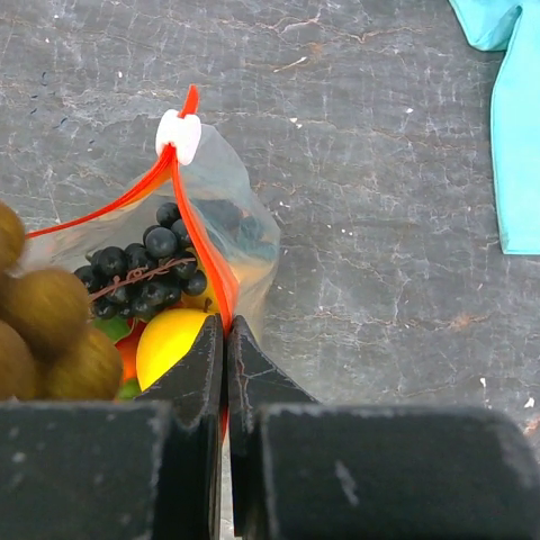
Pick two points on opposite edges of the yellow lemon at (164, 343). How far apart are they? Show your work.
Physical span ≈ 5.3 cm
Endpoints: (139, 382), (187, 309)
Apparent span = √((187 - 139)² + (382 - 309)²) = 87 px
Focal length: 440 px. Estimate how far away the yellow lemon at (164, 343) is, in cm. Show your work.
Distance = focal length · physical span / apparent span = 440 · 5.3 / 87 = 26.8 cm
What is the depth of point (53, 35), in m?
0.394
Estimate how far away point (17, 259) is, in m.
0.103
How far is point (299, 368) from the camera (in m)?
0.383
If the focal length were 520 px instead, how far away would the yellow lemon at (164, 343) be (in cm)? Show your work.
Distance = focal length · physical span / apparent span = 520 · 5.3 / 87 = 31.7 cm
